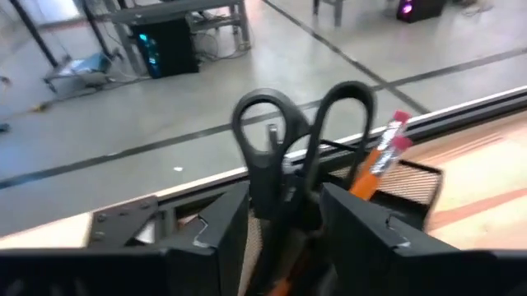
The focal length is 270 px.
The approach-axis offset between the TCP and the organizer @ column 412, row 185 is 5.8 in.
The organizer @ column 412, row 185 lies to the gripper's right.
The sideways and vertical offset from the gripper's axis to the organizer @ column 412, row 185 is 5.5 in to the right and 2.8 in down.
